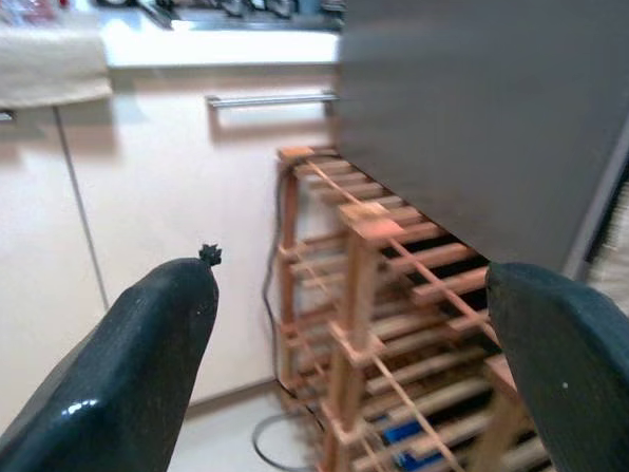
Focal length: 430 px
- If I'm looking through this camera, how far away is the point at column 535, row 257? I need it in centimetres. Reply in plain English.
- The point at column 535, row 257 appears at a camera distance of 37.2 cm.
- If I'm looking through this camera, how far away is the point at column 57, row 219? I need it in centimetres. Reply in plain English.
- The point at column 57, row 219 appears at a camera distance of 59.9 cm.
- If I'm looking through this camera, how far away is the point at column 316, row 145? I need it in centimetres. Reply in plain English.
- The point at column 316, row 145 appears at a camera distance of 71.3 cm.
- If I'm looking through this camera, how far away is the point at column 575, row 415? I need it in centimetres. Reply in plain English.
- The point at column 575, row 415 appears at a camera distance of 7.0 cm.
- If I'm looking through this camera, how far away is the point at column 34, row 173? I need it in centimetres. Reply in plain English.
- The point at column 34, row 173 appears at a camera distance of 55.8 cm.
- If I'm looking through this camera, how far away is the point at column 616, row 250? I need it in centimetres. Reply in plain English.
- The point at column 616, row 250 appears at a camera distance of 30.8 cm.
